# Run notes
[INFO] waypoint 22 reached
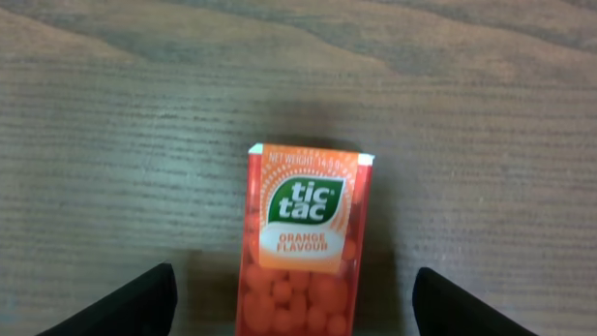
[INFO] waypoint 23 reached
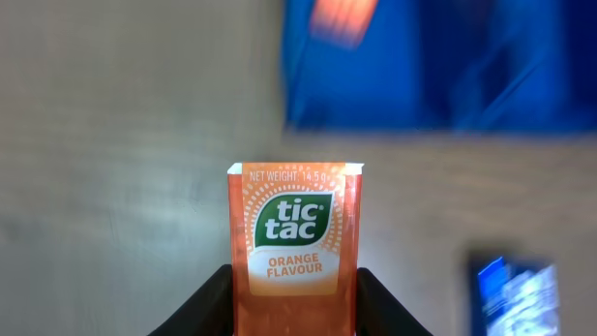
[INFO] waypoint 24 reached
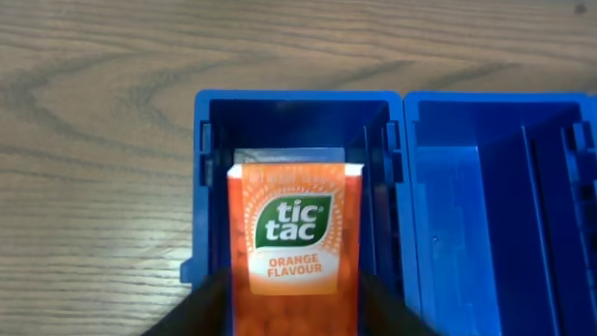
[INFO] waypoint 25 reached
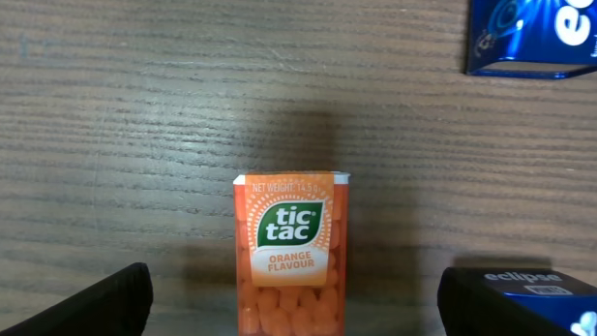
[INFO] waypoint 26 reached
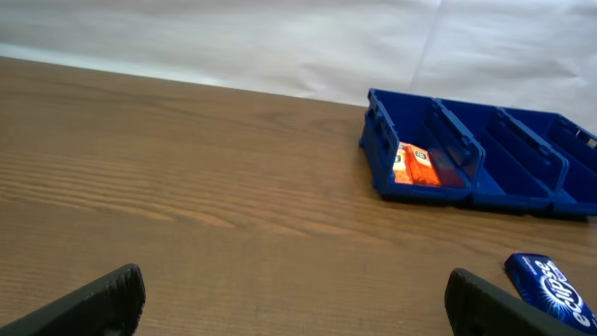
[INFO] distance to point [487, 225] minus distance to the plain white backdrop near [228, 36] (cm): -16.6
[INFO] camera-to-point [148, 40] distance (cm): 54.8
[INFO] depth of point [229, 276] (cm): 26.6
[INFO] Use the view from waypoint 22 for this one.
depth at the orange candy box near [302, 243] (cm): 9.0
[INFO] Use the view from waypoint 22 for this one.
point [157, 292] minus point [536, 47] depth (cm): -2.8
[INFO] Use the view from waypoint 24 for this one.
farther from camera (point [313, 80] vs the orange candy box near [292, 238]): point [313, 80]
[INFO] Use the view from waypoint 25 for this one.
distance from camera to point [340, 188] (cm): 10.3
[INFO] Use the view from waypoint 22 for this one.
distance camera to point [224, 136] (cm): 10.6
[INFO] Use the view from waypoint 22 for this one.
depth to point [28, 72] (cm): 10.1
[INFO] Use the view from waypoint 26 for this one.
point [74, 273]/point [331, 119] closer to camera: point [74, 273]
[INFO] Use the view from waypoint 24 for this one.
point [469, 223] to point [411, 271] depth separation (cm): 9.4
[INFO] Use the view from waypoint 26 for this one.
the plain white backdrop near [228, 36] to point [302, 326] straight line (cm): 47.8
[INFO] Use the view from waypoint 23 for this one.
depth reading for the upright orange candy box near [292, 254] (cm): 8.5
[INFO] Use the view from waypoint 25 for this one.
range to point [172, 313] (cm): 11.5
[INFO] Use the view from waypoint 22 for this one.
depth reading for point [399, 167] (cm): 11.1
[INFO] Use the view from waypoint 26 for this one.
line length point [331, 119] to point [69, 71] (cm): 47.3
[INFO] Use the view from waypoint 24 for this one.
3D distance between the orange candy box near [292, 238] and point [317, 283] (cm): 1.4
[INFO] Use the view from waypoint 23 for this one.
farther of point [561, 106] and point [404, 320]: point [561, 106]
